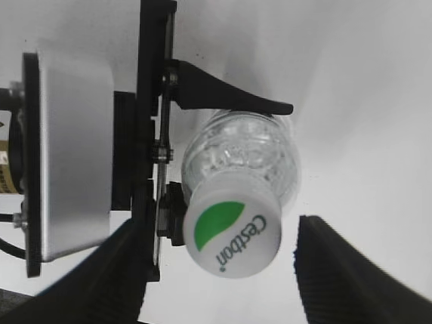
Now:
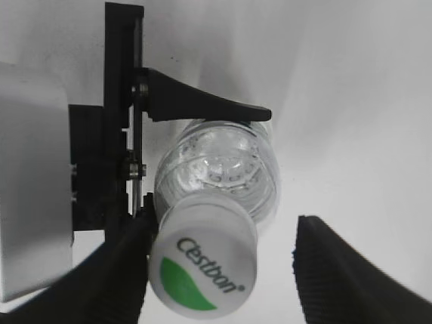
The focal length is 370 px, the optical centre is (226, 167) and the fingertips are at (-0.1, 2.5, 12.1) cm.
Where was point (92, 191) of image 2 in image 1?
[124, 171]
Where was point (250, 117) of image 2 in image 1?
[272, 110]
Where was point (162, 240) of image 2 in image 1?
[196, 207]
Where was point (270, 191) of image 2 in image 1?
[291, 180]
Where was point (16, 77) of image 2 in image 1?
[69, 54]
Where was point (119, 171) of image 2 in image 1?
[149, 154]
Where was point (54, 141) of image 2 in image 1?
[100, 114]
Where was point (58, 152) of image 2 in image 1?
[103, 126]
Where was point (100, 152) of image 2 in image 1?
[132, 136]
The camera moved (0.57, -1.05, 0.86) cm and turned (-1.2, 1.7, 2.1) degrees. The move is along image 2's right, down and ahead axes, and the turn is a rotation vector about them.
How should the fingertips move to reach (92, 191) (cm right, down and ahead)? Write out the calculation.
Match in image 1: (124, 171)
Lens distortion: small
With the camera's turn undone = (124, 171) rotated by (1.2, -1.7, -2.1) degrees = (112, 167)
Shift in y = 167 - 191 = -24 px
Pixels from centre = 167 - 167 = 0 px
Depth = (focal length * move down - pixels from centre * move ahead) / shift = (370 * (-1.05) - 0 * 0.86) / (-24) = (-388.5 - 0) / (-24) = -388.5 / (-24) = 16.2 cm
Right of the camera = (x - centre x) * depth / focal length = (92 - 226) * 16.2 / 370 = -5.9 cm
Down from the camera = (y - centre y) * depth / focal length = (191 - 167) * 16.2 / 370 = 1.1 cm
From the fingertips = (right, down, depth) - fingertips = (-5.9, 1.1, 16.2) - (-0.1, 2.5, 12.1) = (-5.8, -1.4, 4.1) cm
Between the fingers? no
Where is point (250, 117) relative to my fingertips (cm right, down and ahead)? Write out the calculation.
Match in image 1: (272, 110)
Lens distortion: small
With the camera's turn undone = (272, 110) rotated by (1.2, -1.7, -2.1) degrees = (259, 101)
Shift in y = 101 - 117 = -16 px
Pixels from centre = 101 - 167 = -66 px
Depth = (focal length * move down - pixels from centre * move ahead) / shift = (370 * (-1.05) - (-66) * 0.86) / (-16) = (-388.5 - (-56.76)) / (-16) = -331.74 / (-16) = 20.7 cm
Right of the camera = (x - centre x) * depth / focal length = (250 - 226) * 20.7 / 370 = 1.3 cm
Down from the camera = (y - centre y) * depth / focal length = (117 - 167) * 20.7 / 370 = -2.8 cm
From the fingertips = (right, down, depth) - fingertips = (1.3, -2.8, 20.7) - (-0.1, 2.5, 12.1) = (1.4, -5.3, 8.6) cm
Between the fingers? no
